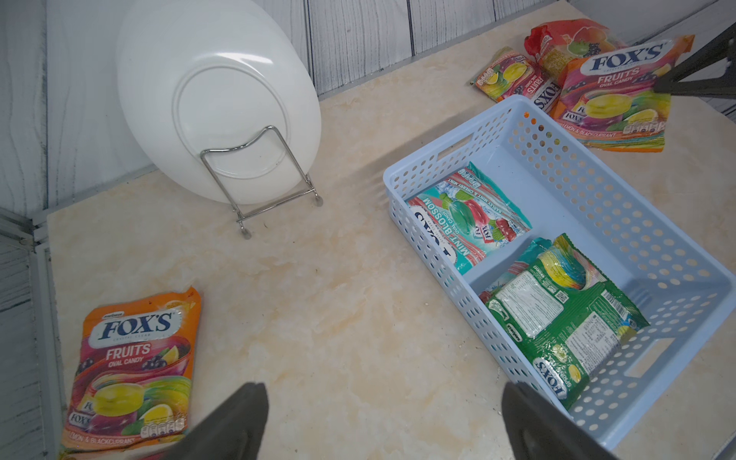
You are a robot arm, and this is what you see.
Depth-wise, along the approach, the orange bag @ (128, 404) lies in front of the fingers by 11.0 centimetres.
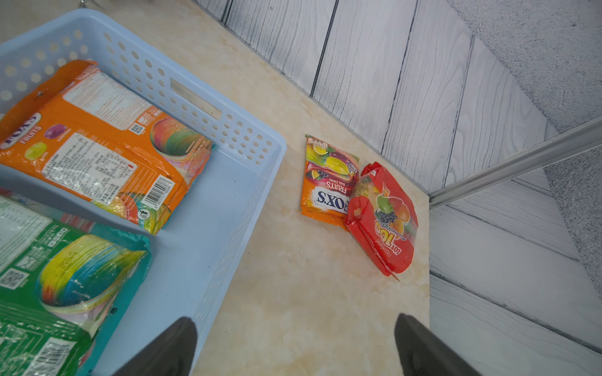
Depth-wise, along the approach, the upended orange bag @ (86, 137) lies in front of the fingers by 16.1 centimetres.
